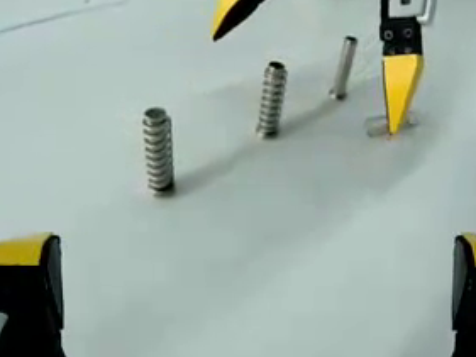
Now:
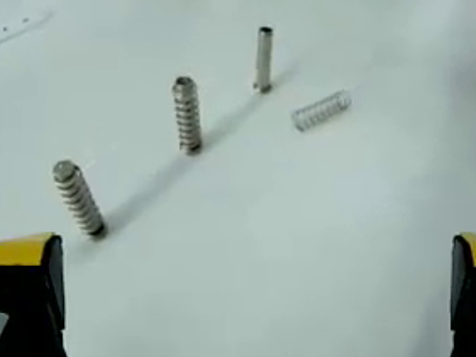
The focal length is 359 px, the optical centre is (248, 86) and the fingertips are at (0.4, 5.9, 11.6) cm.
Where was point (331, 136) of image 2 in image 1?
[396, 148]
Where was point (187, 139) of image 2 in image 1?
[266, 123]
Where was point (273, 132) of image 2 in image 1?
[344, 135]
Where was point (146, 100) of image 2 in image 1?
[215, 88]
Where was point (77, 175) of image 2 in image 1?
[166, 124]
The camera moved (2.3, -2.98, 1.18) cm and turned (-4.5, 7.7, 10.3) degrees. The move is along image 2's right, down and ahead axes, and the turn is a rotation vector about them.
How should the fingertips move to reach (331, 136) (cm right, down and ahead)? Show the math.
Same point in image 1: (396, 148)
Lens distortion: large, but it mostly cancels out here
Without the rotation = (396, 148) rotated by (4.5, -7.7, -10.3) degrees = (347, 96)
Shift in y = 96 - 136 = -40 px
Pixels from centre = 96 - 86 = 10 px
Depth = (focal length * move down - pixels from centre * move ahead) / shift = (359 * (-2.98) - 10 * 1.18) / (-40) = (-1069.82 - 11.8) / (-40) = -1081.62 / (-40) = 27.0 cm
Right of the camera ≈ 6.4 cm
Down from the camera ≈ 3.9 cm
Offset = (right, down, depth) - fingertips = (6.4, 3.9, 27.0) - (0.4, 5.9, 11.6) = (6.0, -2.0, 15.4) cm
Between the fingers? no
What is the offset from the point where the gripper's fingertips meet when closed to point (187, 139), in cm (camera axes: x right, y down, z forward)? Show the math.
Same point in image 1: (266, 123)
Lens distortion: small
Without the rotation = (266, 123) rotated by (4.5, -7.7, -10.3) degrees = (222, 95)
Shift in y = 95 - 139 = -44 px
Pixels from centre = 95 - 86 = 9 px
Depth = (focal length * move down - pixels from centre * move ahead) / shift = (359 * (-2.98) - 9 * 1.18) / (-44) = (-1069.82 - 10.62) / (-44) = -1080.44 / (-44) = 24.6 cm
Right of the camera ≈ -4.3 cm
Down from the camera ≈ 3.7 cm
Offset = (right, down, depth) - fingertips = (-4.3, 3.7, 24.6) - (0.4, 5.9, 11.6) = (-4.7, -2.2, 13.0) cm
Between the fingers? no
